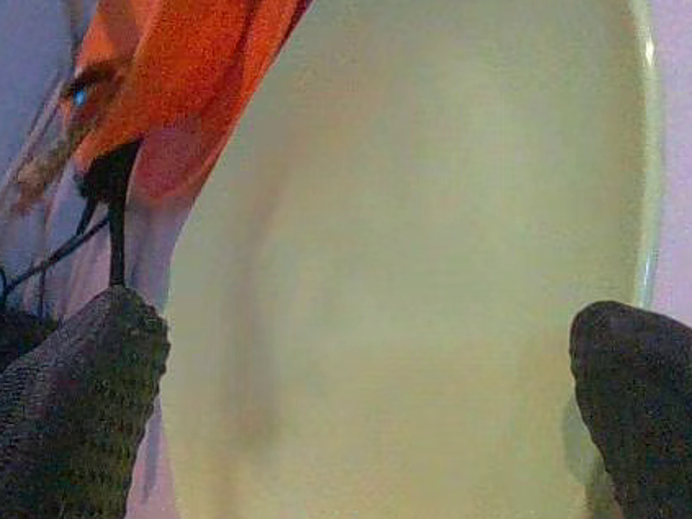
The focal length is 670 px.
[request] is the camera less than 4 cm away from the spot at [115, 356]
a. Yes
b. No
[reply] b. No
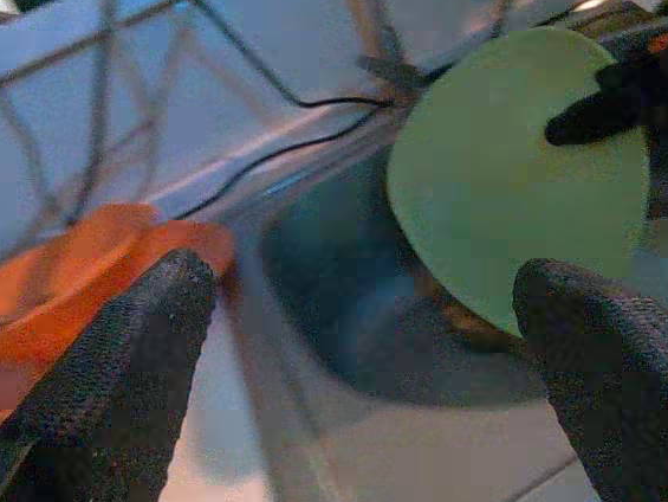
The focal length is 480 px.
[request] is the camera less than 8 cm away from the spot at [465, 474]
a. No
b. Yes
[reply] a. No
